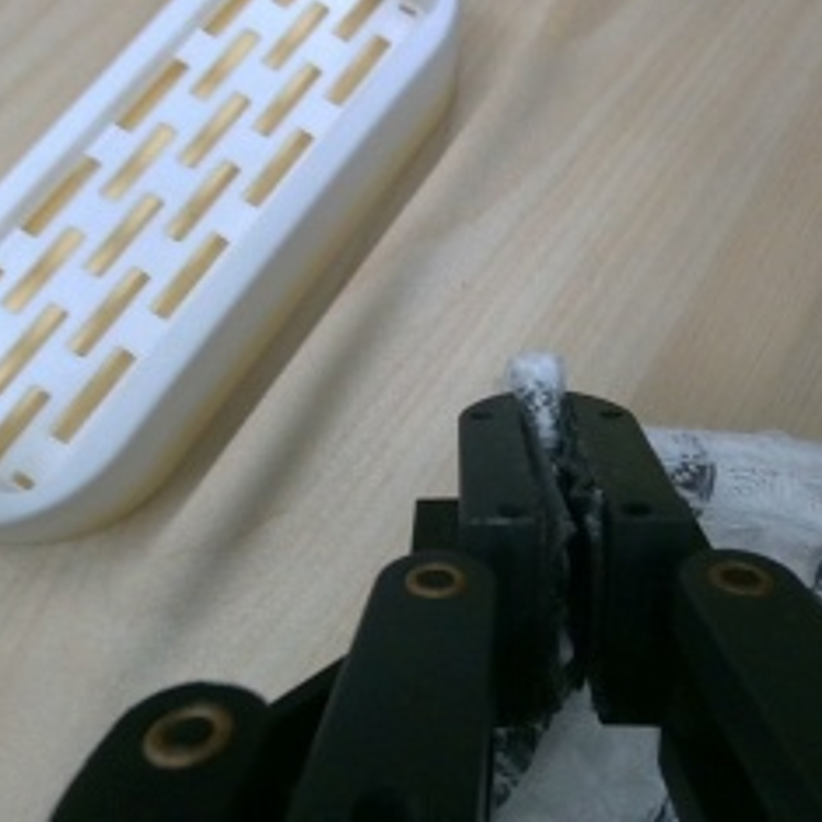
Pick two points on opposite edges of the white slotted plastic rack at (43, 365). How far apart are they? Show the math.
Physical size: about 6.6 cm
Edge pixels: (54, 131), (261, 344)
Apparent size = sqrt((261 - 54)^2 + (344 - 131)^2) = 297 px
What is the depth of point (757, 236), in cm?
17.7
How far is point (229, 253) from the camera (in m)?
0.15
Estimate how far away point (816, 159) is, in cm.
18.3
